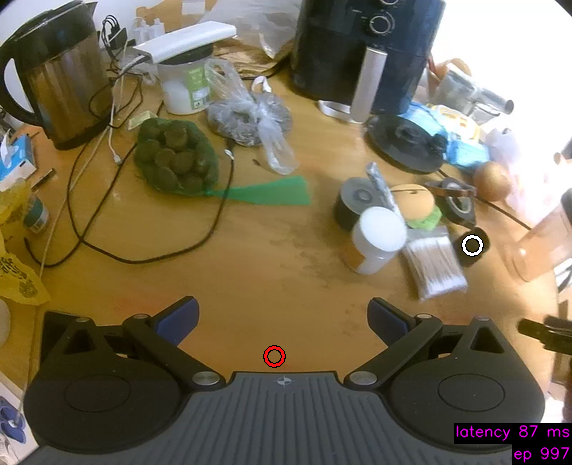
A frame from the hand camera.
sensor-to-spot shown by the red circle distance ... 0.23 meters.
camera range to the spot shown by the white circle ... 0.27 meters.
